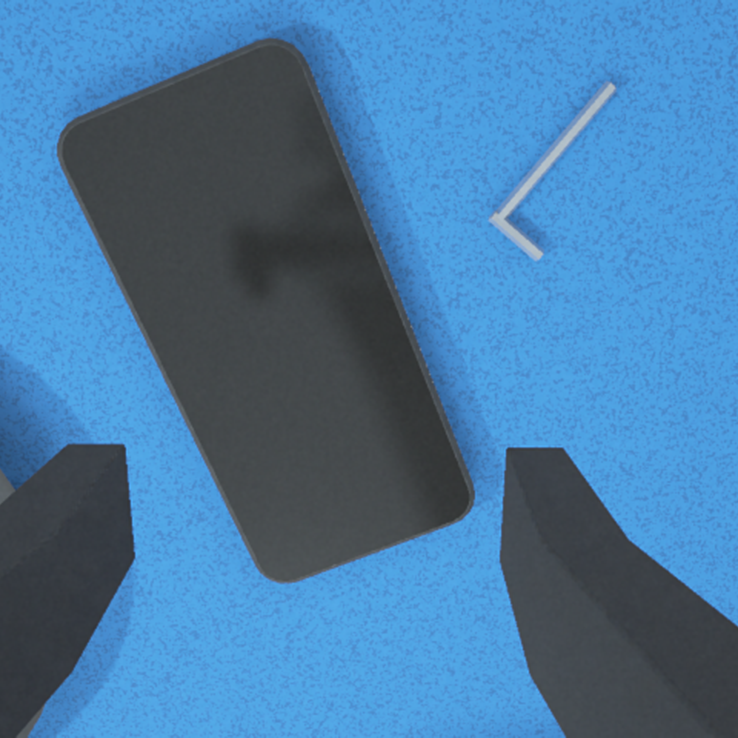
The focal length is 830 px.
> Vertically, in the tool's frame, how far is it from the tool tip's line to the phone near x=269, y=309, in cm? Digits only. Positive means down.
-0.6
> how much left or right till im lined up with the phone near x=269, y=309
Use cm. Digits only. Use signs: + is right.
-2.2
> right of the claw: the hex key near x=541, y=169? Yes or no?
Yes.
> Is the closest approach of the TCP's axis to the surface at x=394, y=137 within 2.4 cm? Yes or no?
No.
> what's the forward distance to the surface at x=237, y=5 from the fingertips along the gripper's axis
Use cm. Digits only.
12.6
